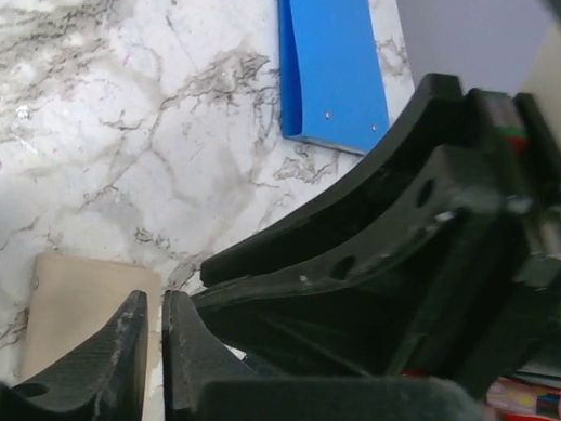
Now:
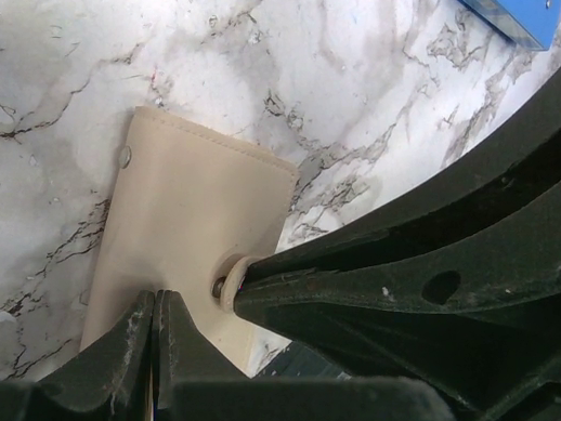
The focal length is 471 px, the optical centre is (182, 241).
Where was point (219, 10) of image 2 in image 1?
[89, 188]
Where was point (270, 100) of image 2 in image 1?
[138, 233]
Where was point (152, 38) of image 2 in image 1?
[45, 213]
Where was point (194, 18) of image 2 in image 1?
[73, 196]
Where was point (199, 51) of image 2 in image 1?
[79, 213]
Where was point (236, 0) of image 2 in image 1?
[101, 180]
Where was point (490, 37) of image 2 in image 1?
[337, 156]
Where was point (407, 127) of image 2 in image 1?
hidden
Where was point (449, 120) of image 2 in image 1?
hidden
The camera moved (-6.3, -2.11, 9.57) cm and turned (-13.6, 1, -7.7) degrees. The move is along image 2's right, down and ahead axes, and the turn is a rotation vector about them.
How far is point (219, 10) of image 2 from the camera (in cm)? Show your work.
Match in image 1: (89, 188)
Lens distortion: small
Corrected for the turn = (89, 188) rotated by (13.6, -1, 7.7) degrees = (91, 56)
Shift in x = 91 - 219 = -128 px
Pixels from centre = 91 - 182 = -91 px
Depth = (focal length * move right - pixels from centre * move ahead) / shift = (471 * (-6.3) - (-91) * 9.57) / (-128) = (-2967.3 - (-870.87)) / (-128) = -2096.43 / (-128) = 16.4 cm
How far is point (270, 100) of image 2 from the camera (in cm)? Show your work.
Match in image 1: (138, 233)
Lens distortion: small
Corrected for the turn = (138, 233) rotated by (13.6, -1, 7.7) degrees = (137, 112)
Shift in x = 137 - 270 = -133 px
Pixels from centre = 137 - 182 = -45 px
Depth = (focal length * move right - pixels from centre * move ahead) / shift = (471 * (-6.3) - (-45) * 9.57) / (-133) = (-2967.3 - (-430.65)) / (-133) = -2536.65 / (-133) = 19.1 cm
